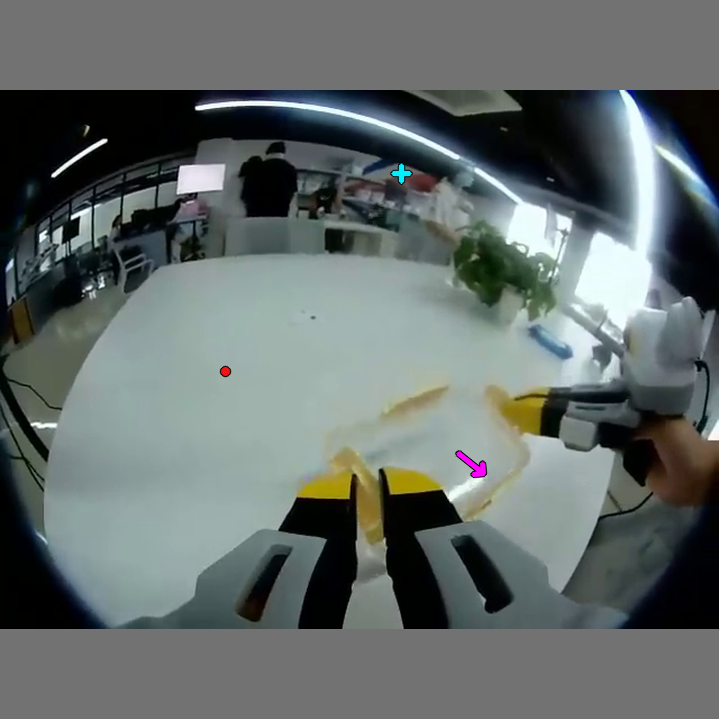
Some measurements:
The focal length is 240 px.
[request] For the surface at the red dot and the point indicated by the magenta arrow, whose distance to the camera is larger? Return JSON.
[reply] {"value": "surface at the red dot"}
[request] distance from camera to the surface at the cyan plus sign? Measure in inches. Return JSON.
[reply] {"value_in": 150.8}
